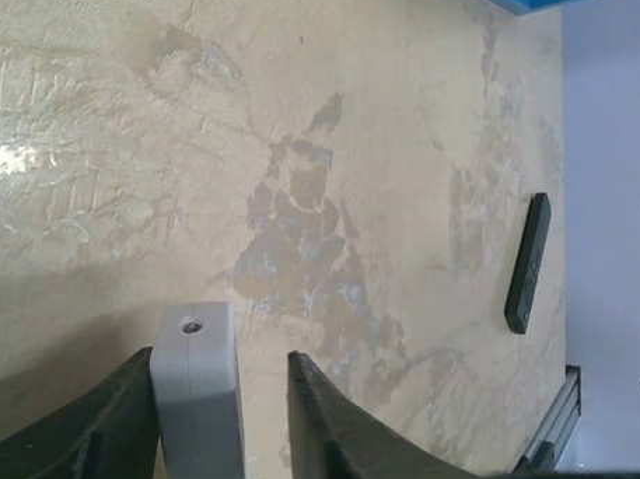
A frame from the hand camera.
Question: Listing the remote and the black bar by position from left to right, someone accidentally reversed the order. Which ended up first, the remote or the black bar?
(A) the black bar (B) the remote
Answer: A

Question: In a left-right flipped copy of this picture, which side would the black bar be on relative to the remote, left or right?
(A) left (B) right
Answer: A

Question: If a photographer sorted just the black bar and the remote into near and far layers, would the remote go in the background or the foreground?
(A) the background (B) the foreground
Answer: B

